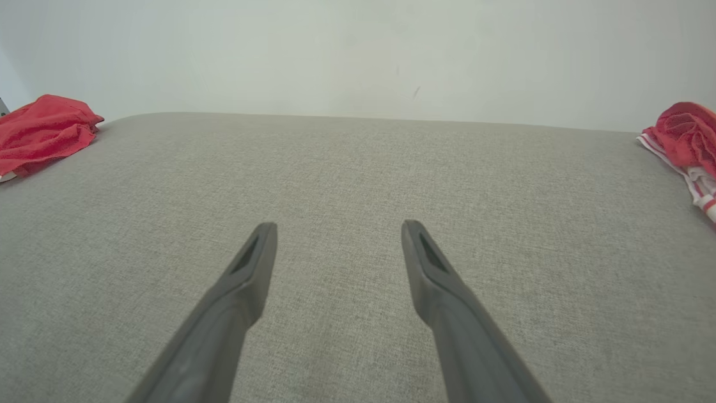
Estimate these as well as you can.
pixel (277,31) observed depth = 57 centimetres.
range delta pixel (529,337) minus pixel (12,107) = -72 centimetres.
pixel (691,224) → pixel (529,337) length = 16 centimetres.
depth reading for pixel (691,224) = 21 centimetres.
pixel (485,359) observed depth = 6 centimetres.
